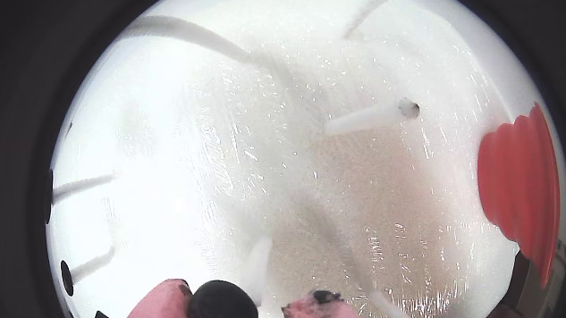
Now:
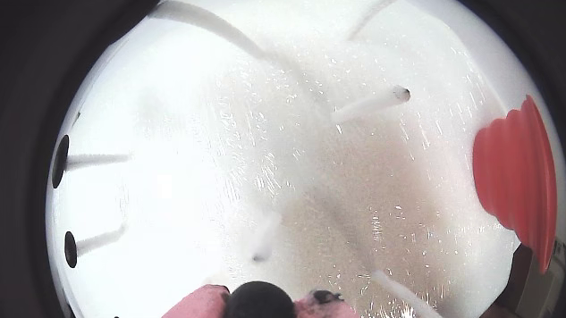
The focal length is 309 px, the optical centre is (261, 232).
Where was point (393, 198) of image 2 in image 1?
[393, 212]
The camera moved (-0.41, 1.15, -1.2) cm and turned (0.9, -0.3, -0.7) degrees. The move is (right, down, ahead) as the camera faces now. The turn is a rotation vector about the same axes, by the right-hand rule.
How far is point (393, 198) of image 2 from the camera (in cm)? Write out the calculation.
Match in image 1: (393, 212)
Lens distortion: small
With the camera's turn undone = (393, 212) rotated by (-0.9, 0.3, 0.7) degrees = (395, 218)
Disparity in y = 218 - 198 = 20 px
Pixels from centre = 218 - 232 = -14 px
Depth = (focal length * move down - pixels from centre * move ahead) / disparity = (309 * 1.15 - (-14) * (-1.2)) / 20 = (355.35 - 16.8) / 20 = 338.55 / 20 = 16.9 cm
